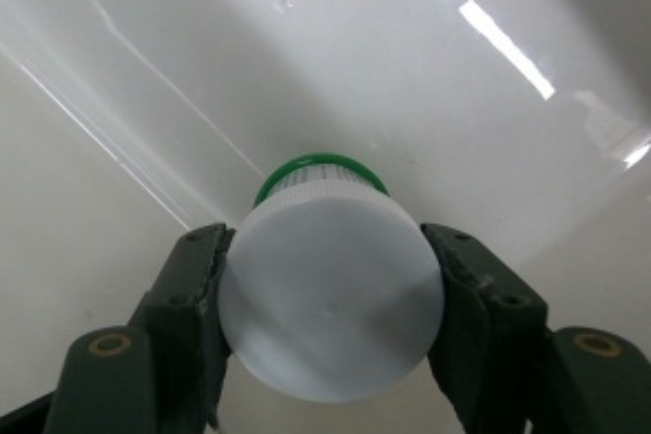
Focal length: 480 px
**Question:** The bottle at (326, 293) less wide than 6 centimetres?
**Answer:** yes

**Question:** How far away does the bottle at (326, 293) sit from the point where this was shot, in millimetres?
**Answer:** 85 millimetres

